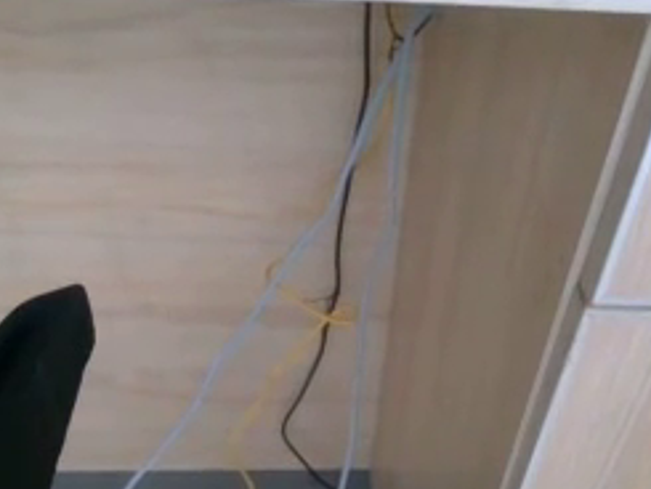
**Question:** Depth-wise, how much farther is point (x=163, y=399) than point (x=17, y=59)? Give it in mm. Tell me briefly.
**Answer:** Approximately 297 millimeters.

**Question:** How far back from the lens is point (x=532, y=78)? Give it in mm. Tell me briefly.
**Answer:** Its depth is about 447 millimeters.

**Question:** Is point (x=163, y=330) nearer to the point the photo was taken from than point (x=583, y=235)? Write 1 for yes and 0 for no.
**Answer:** 0

